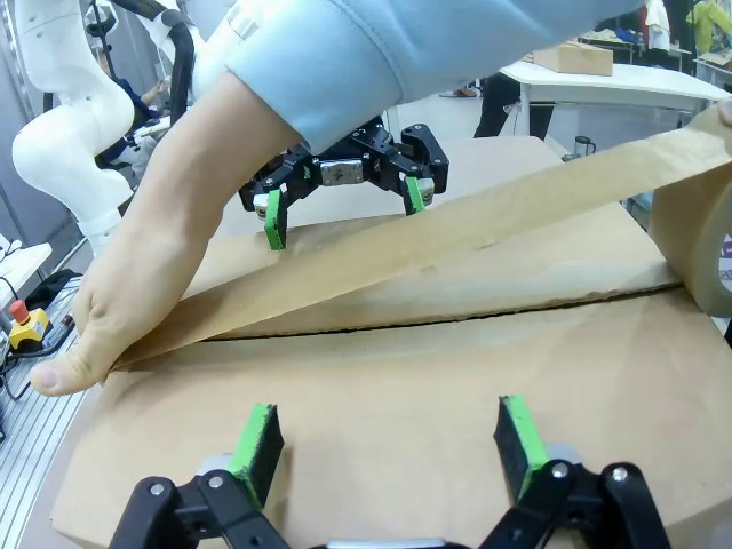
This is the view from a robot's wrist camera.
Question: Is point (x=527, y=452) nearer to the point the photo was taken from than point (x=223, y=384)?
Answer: Yes.

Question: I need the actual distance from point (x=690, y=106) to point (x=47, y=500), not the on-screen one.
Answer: Around 150.6 cm.

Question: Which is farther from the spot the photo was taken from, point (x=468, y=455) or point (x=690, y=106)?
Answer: Point (x=690, y=106).

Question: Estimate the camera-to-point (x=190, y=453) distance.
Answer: Around 15.8 cm.

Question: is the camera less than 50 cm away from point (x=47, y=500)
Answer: Yes.

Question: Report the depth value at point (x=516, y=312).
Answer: Around 23.7 cm.

